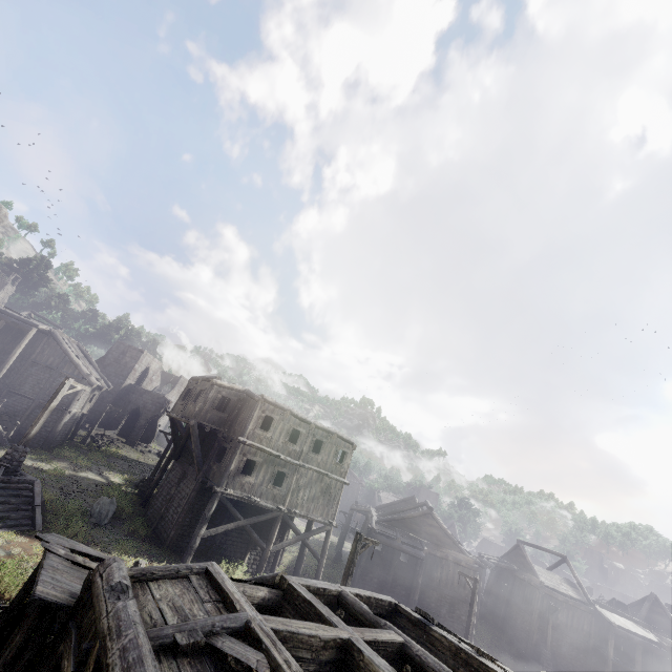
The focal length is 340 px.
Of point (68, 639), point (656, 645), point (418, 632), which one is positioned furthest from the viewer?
point (656, 645)

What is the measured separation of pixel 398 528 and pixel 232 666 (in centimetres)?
2905

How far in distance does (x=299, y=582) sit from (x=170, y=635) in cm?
476

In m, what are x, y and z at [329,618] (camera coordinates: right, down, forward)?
(-0.16, 6.44, 7.65)

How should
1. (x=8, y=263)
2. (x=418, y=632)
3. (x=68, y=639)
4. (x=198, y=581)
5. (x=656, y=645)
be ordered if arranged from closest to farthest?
(x=68, y=639) < (x=198, y=581) < (x=418, y=632) < (x=656, y=645) < (x=8, y=263)

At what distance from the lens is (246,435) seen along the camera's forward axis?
65.9 feet

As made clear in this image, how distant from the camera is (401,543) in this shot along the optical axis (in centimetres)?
2967

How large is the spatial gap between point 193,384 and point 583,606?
40890 millimetres

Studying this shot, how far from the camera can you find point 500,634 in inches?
1313

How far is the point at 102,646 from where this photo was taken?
4.73m

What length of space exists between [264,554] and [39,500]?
38.8ft

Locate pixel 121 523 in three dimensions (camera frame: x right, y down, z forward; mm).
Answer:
(-12641, 11034, 19781)

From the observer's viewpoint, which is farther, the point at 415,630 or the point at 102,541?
the point at 102,541

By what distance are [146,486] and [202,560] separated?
11048mm

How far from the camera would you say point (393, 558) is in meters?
28.9

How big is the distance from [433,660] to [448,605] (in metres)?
25.9

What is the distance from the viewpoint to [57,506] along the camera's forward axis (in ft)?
58.0

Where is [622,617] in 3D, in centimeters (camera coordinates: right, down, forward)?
(2680, 2640, 3147)

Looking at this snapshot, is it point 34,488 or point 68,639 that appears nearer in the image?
point 68,639

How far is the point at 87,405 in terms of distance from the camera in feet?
109

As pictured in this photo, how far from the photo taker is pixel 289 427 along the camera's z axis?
22.2 meters

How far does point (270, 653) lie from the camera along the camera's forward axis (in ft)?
17.5

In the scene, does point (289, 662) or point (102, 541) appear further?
point (102, 541)
